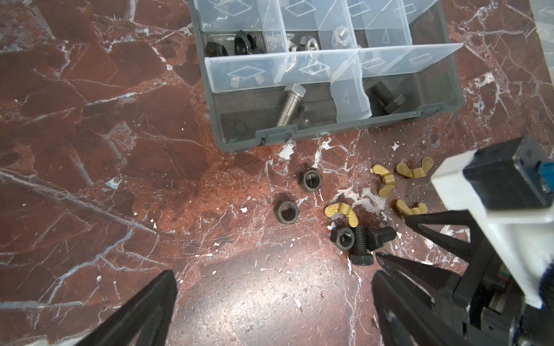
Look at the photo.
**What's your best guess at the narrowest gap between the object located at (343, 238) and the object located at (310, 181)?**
1.9in

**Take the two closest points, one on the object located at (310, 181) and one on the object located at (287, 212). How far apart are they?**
0.7in

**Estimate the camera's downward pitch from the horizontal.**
74 deg

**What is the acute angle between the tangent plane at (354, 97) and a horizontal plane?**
89 deg

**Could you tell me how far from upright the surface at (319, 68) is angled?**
0 deg

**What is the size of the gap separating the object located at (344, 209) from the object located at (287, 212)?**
1.5in

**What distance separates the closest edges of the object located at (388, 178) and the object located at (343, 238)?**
2.6in

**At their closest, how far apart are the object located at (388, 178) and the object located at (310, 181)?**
3.2in

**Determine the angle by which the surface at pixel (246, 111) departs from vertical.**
88 deg

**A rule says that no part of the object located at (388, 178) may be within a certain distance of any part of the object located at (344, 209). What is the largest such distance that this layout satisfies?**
2.0in

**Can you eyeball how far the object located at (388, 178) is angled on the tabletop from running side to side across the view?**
72 deg

